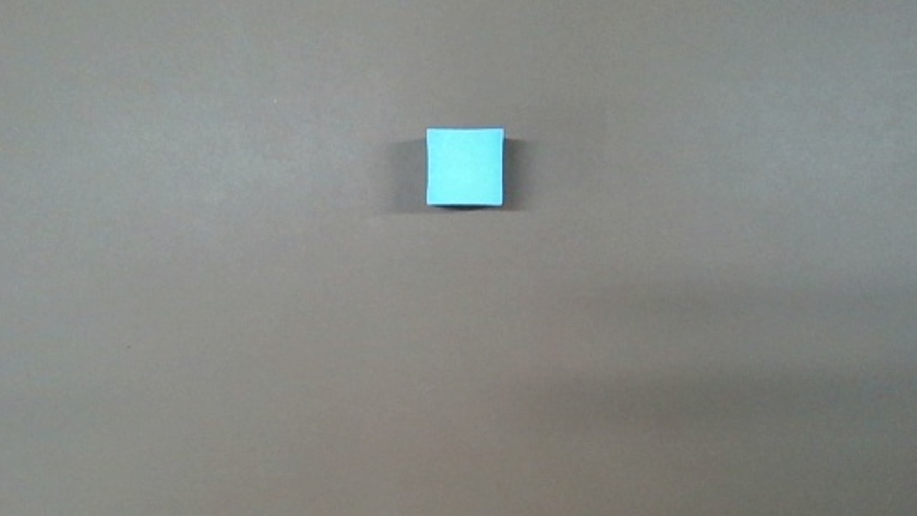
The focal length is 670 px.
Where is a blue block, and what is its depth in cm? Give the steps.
Pixel: (465, 155)
Edge pixels: (465, 129), (465, 204)
Size in pixels = 204 - 129 = 75 px
Actual size ≈ 5.9 cm
Distance from the camera = focal length · actual size / size in pixels = 670 · 5.9 / 75 = 52.7 cm
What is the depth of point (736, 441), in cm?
61.0
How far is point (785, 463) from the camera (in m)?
0.611
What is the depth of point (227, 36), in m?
0.586
